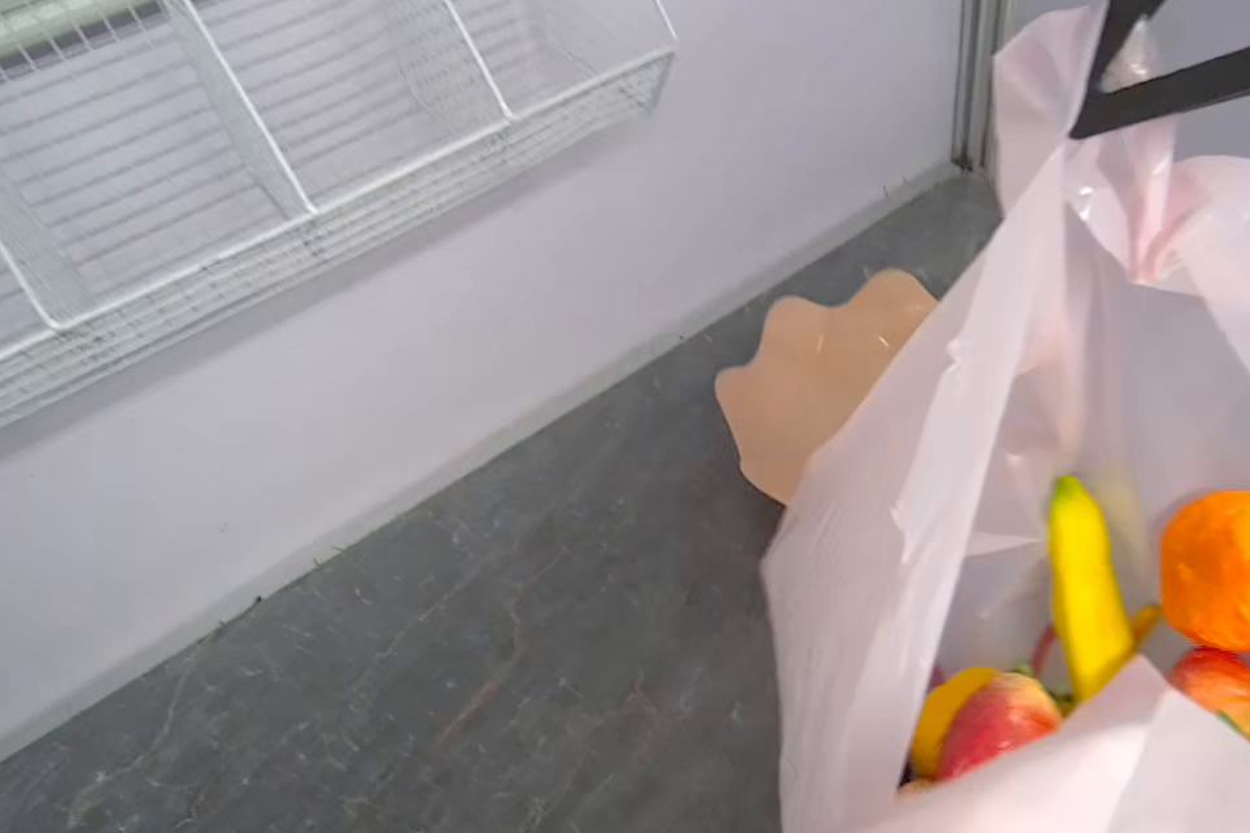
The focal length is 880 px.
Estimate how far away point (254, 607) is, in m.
0.667
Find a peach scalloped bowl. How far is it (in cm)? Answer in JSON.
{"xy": [786, 400], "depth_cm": 70.5}
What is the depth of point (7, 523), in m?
0.575
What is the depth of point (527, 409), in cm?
77.5
